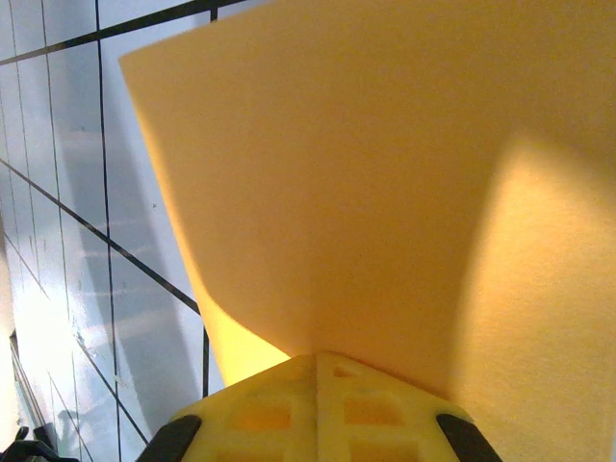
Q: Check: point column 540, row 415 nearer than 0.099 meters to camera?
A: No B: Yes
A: B
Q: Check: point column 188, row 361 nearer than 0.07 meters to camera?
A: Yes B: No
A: B
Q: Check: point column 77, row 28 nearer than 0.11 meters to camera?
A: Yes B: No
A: B
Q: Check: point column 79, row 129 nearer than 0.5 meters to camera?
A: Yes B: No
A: A
